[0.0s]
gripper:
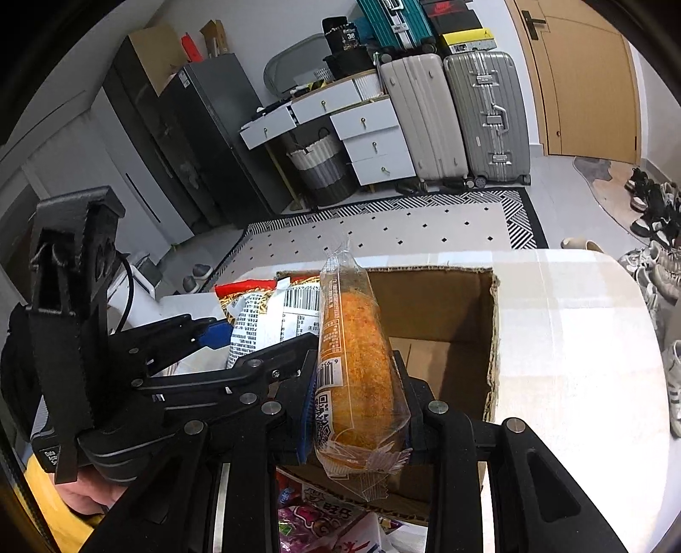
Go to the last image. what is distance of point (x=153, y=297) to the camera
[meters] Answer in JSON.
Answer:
{"estimate_m": 0.85}
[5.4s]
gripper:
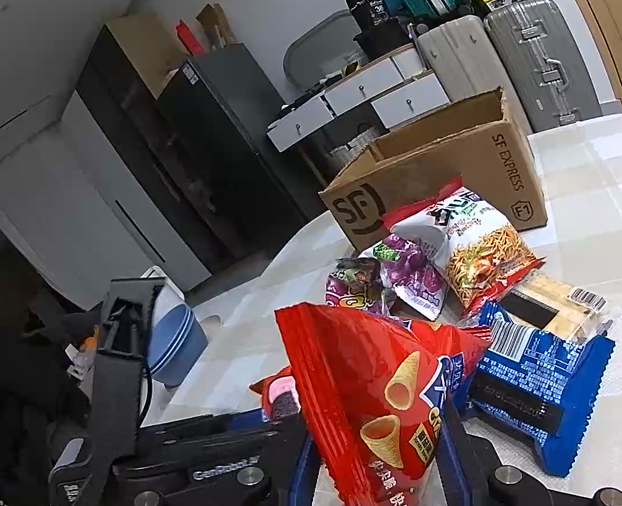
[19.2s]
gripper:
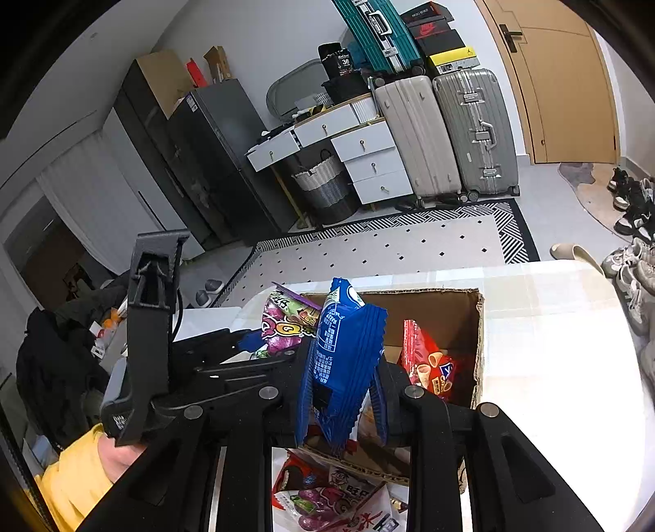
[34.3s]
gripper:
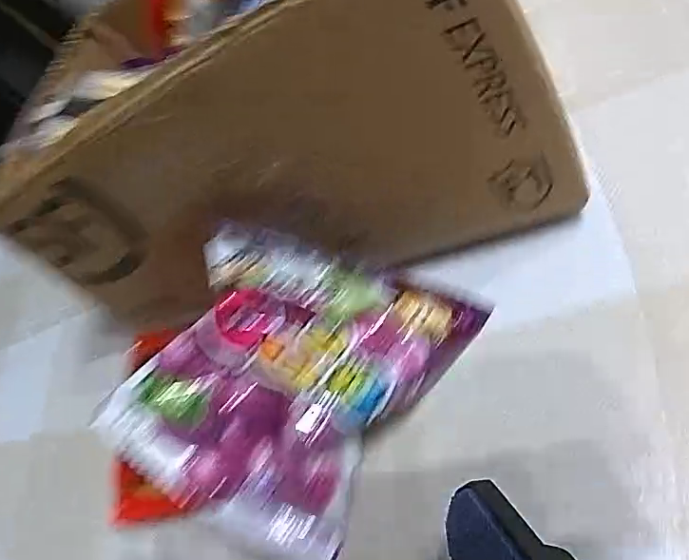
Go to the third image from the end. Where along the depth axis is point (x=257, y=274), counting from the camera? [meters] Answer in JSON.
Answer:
{"estimate_m": 2.52}
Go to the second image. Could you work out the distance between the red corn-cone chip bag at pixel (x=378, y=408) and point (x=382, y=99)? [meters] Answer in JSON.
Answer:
{"estimate_m": 1.79}
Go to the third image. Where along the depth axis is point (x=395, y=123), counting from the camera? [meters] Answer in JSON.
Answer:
{"estimate_m": 1.15}
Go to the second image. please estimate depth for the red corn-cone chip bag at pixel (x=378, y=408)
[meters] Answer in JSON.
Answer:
{"estimate_m": 0.08}
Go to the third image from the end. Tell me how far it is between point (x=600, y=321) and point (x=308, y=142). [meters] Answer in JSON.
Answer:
{"estimate_m": 2.13}
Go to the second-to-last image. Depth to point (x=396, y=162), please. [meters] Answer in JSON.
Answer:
{"estimate_m": 1.33}
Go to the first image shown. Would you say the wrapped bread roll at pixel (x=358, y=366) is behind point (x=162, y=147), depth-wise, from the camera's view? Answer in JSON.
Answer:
{"estimate": false}
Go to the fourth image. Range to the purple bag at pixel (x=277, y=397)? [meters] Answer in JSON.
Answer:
{"estimate_m": 0.17}
